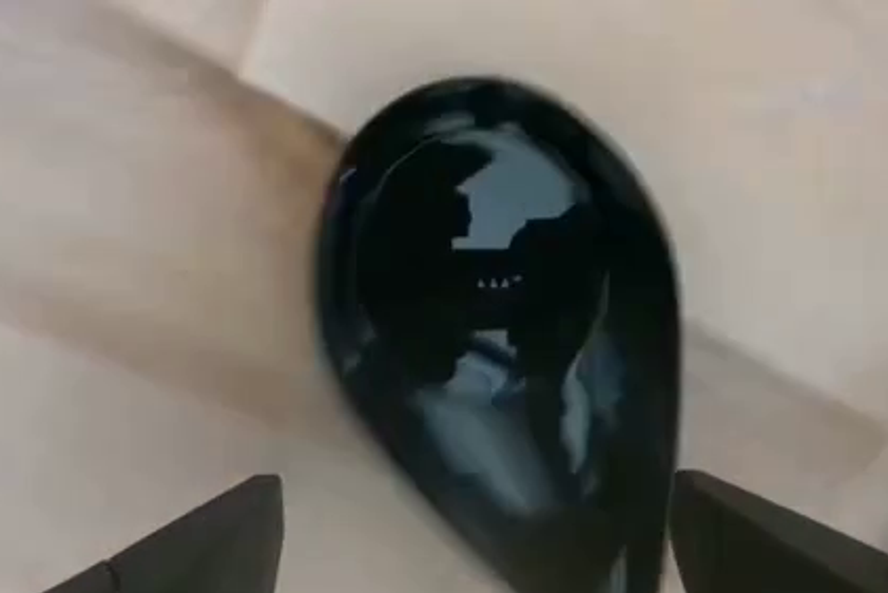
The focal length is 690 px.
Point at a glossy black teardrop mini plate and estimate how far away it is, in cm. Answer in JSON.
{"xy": [511, 361], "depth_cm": 10.9}
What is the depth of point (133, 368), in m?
0.10
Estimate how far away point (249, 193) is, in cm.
9.7
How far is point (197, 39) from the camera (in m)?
0.09
